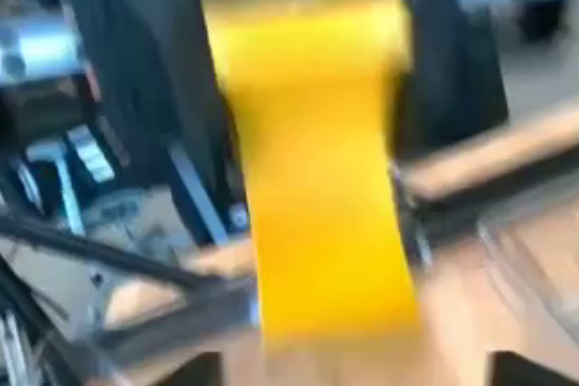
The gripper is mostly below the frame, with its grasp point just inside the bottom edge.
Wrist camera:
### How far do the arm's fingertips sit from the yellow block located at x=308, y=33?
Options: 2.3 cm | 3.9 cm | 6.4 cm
6.4 cm

